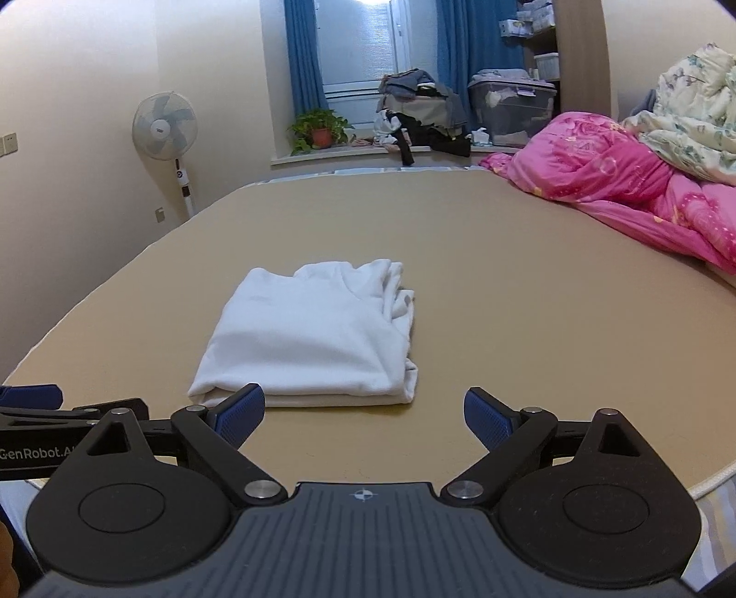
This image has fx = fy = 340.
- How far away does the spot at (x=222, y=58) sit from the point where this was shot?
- The camera sees the spot at (x=222, y=58) at a depth of 1.64 m.
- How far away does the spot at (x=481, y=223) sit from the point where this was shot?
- The camera sees the spot at (x=481, y=223) at a depth of 0.80 m.
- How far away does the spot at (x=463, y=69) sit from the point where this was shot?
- The camera sees the spot at (x=463, y=69) at a depth of 2.09 m.
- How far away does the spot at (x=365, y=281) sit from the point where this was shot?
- The camera sees the spot at (x=365, y=281) at a depth of 0.45 m.
